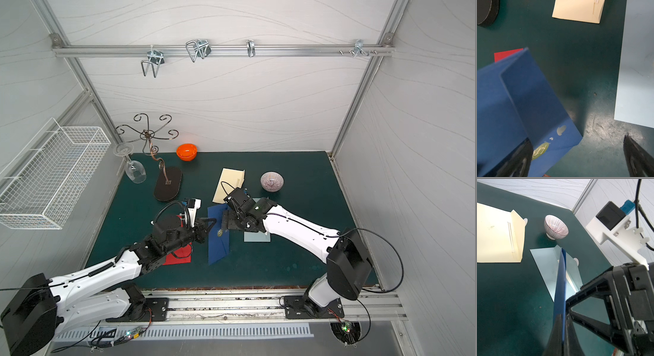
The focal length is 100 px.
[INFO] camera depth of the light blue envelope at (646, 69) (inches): 7
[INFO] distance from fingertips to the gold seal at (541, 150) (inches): 2
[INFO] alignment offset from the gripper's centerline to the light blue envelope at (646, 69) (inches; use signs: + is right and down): [+5, -1]
